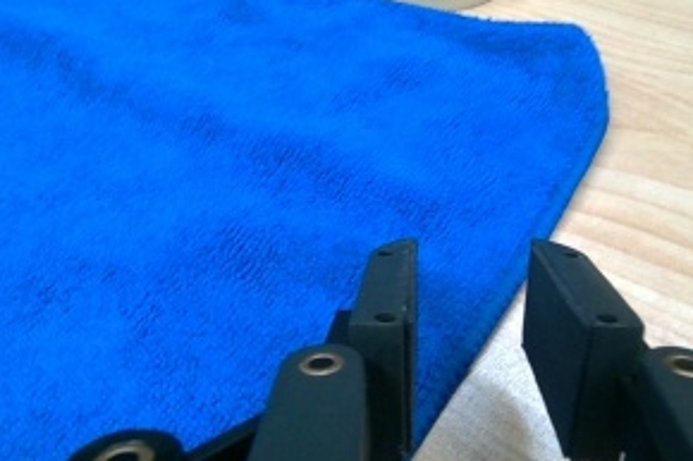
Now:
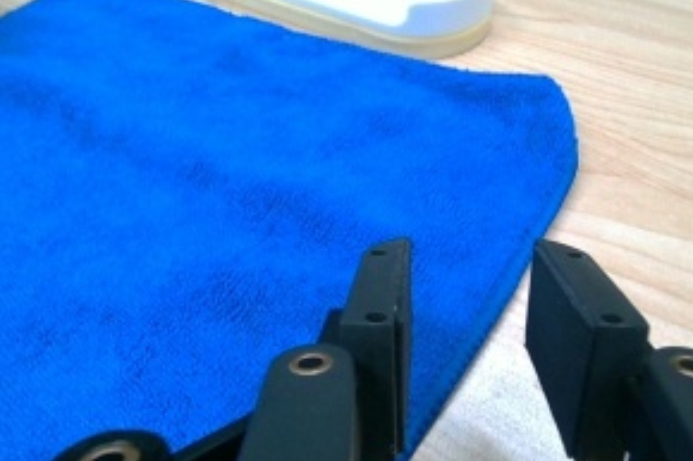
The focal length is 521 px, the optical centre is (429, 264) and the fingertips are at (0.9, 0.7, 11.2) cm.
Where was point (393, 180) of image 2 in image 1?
[411, 134]
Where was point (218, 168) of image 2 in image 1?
[225, 119]
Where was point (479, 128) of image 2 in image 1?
[502, 81]
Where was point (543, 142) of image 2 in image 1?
[572, 94]
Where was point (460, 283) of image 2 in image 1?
[484, 241]
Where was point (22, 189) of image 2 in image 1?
[19, 142]
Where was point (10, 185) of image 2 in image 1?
[7, 137]
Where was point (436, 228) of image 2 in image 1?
[458, 183]
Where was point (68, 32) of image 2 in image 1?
out of view
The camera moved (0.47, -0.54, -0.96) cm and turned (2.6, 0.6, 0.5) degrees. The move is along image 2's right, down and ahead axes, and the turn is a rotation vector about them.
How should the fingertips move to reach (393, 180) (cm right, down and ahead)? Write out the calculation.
Match in image 1: (411, 134)
Lens distortion: small
Without the rotation = (411, 134) rotated by (-2.6, -0.6, -0.5) degrees = (405, 159)
Shift in y = 159 - 180 = -21 px
Pixels from centre = 159 - 264 = -105 px
Depth = (focal length · move down - pixels from centre · move ahead) / shift = (521 · (-0.54) - (-105) · (-0.96)) / (-21) = (-281.34 - 100.8) / (-21) = -382.14 / (-21) = 18.2 cm
Right of the camera = (x - centre x) · depth / focal length = (393 - 429) · 18.2 / 521 = -1.3 cm
Down from the camera = (y - centre y) · depth / focal length = (180 - 264) · 18.2 / 521 = -2.9 cm
Offset = (right, down, depth) - fingertips = (-1.3, -2.9, 18.2) - (0.9, 0.7, 11.2) = (-2.2, -3.6, 7.0) cm
Between the fingers? no
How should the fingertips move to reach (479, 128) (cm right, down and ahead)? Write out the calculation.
Match in image 1: (502, 81)
Lens distortion: small
Without the rotation = (502, 81) rotated by (-2.6, -0.6, -0.5) degrees = (494, 107)
Shift in y = 107 - 128 = -21 px
Pixels from centre = 107 - 264 = -157 px
Depth = (focal length · move down - pixels from centre · move ahead) / shift = (521 · (-0.54) - (-157) · (-0.96)) / (-21) = (-281.34 - 150.72) / (-21) = -432.06 / (-21) = 20.6 cm
Right of the camera = (x - centre x) · depth / focal length = (479 - 429) · 20.6 / 521 = 2.0 cm
Down from the camera = (y - centre y) · depth / focal length = (128 - 264) · 20.6 / 521 = -5.4 cm
Offset = (right, down, depth) - fingertips = (2.0, -5.4, 20.6) - (0.9, 0.7, 11.2) = (1.1, -6.1, 9.4) cm
Between the fingers? no
